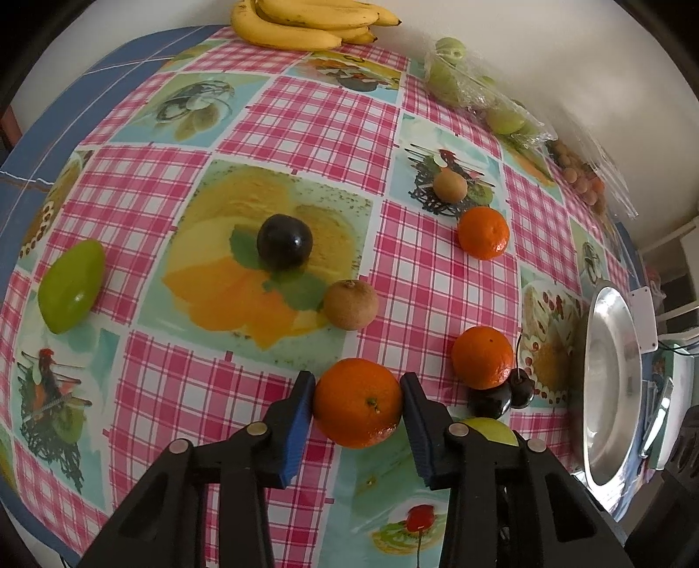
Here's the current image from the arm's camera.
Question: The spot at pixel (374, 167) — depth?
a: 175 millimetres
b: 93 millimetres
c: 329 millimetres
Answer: a: 175 millimetres

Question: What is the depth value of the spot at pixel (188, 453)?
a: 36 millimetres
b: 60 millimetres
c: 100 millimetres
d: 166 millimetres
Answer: b: 60 millimetres

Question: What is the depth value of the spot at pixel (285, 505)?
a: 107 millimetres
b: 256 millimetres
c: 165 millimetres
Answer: a: 107 millimetres

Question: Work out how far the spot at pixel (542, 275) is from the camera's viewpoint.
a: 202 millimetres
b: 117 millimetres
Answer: a: 202 millimetres

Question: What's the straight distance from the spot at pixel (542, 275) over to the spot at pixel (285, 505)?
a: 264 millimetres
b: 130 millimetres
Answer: a: 264 millimetres

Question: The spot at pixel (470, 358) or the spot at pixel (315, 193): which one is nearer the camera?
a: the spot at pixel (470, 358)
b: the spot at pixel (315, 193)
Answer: a: the spot at pixel (470, 358)

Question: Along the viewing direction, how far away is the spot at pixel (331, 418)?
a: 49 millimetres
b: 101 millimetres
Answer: b: 101 millimetres

